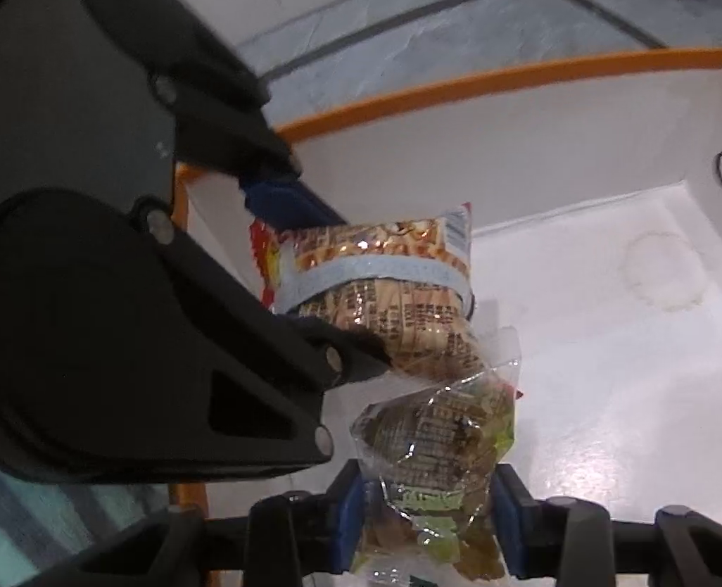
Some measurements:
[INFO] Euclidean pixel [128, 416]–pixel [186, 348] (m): 0.019
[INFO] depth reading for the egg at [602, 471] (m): egg not found
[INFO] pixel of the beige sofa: can't see any beige sofa
